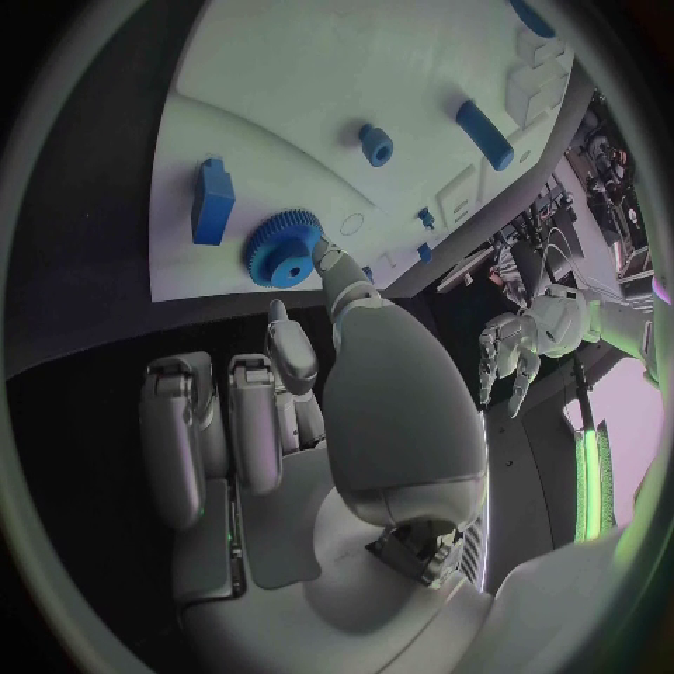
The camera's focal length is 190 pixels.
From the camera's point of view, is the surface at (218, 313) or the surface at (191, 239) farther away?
the surface at (218, 313)
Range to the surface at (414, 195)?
roughly 153 millimeters
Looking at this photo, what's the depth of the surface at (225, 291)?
roughly 141 millimeters
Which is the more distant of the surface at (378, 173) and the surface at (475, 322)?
the surface at (475, 322)
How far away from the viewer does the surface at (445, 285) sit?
roughly 1546 millimeters
